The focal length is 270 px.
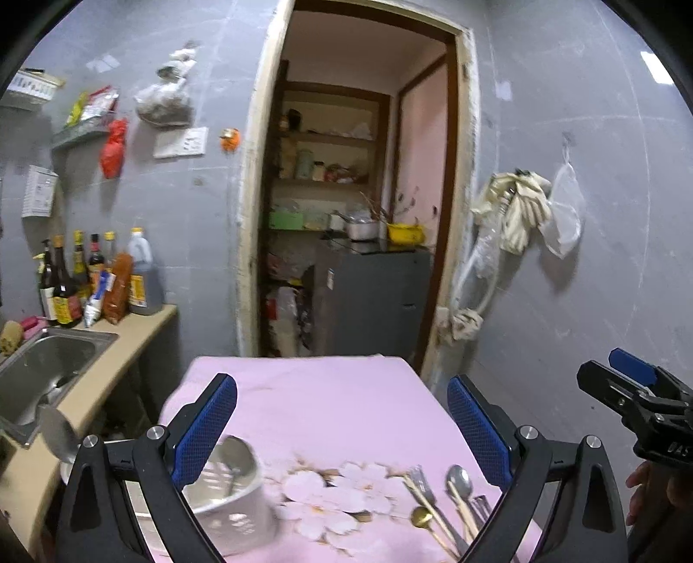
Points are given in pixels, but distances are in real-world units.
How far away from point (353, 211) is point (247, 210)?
4.860 ft

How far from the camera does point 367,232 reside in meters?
1.48

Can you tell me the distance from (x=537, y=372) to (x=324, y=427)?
2.164ft

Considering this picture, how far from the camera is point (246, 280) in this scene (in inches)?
30.55

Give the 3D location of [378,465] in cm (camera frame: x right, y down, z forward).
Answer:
(5.0, 22.7, 31.5)

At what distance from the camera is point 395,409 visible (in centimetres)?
43.1

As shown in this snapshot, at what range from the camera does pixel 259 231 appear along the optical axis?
0.87 metres

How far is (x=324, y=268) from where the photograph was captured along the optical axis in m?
1.41

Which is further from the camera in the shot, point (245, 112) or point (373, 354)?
point (373, 354)

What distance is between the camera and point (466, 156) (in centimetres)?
77.3

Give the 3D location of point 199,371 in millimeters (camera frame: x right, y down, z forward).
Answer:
(-279, 137, 452)

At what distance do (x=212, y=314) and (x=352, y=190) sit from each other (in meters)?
1.64

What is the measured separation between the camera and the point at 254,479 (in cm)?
16.0

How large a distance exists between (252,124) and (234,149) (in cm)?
9.3

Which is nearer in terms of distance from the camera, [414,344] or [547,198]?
[547,198]

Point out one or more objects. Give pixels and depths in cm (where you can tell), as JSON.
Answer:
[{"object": "pink-clothed table", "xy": [321, 403], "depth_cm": 42.8}, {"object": "steel sink", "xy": [39, 368]}, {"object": "spoon bowl", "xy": [54, 433]}, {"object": "white slotted utensil basket", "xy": [230, 498], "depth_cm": 13.9}, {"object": "doorway", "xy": [351, 225], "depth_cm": 148.5}]

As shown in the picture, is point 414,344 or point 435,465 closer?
point 435,465

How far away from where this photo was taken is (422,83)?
123.6cm
